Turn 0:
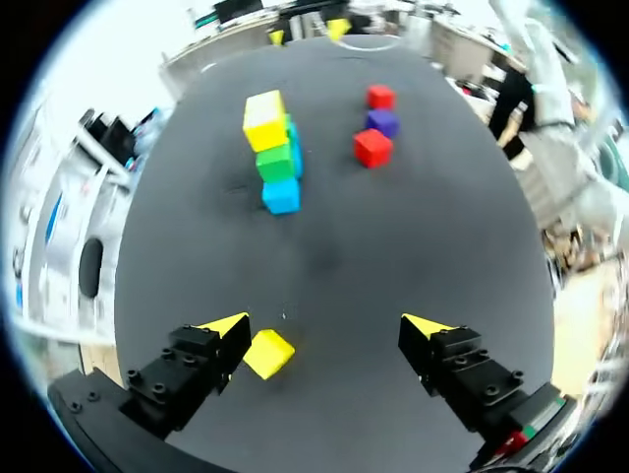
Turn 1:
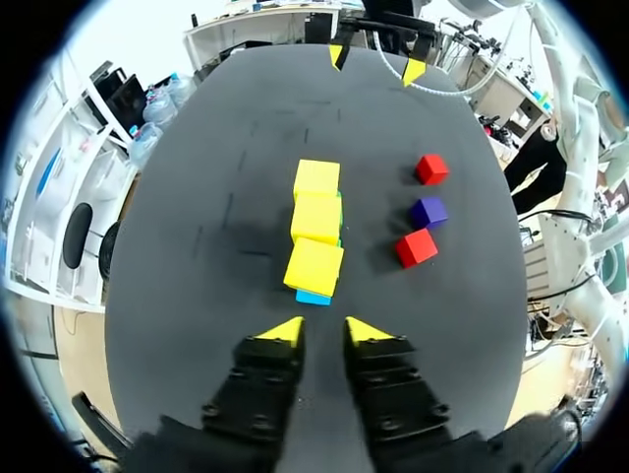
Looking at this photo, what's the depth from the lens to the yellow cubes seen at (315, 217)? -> Measured from the camera, the yellow cubes seen at (315, 217) are 13.4 cm away.
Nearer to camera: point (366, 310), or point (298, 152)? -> For point (366, 310) versus point (298, 152), closer to the camera is point (366, 310).
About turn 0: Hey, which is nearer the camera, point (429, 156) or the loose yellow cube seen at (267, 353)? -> Comparing point (429, 156) with the loose yellow cube seen at (267, 353), the nearer to the camera is the loose yellow cube seen at (267, 353).
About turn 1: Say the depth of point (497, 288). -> The camera is separated from point (497, 288) by 21.2 cm.
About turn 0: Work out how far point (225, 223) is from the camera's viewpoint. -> Point (225, 223) lies at roughly 22.2 cm from the camera.
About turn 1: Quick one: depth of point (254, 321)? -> From the lens, point (254, 321) is about 19.3 cm away.
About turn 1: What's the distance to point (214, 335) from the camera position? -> The camera is separated from point (214, 335) by 18.4 cm.
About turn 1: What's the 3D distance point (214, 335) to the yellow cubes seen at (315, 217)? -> The distance separating point (214, 335) and the yellow cubes seen at (315, 217) is roughly 17.0 cm.
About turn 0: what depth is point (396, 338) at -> The distance from the camera to point (396, 338) is 16.6 cm.
